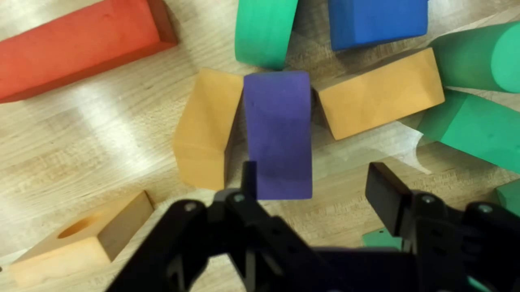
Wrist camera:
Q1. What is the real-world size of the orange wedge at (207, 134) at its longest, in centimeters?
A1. 10

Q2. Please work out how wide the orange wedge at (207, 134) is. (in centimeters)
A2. 4

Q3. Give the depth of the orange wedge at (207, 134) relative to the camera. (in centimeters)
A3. 21

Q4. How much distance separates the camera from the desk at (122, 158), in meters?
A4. 0.27

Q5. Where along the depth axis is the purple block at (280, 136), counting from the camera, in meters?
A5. 0.18

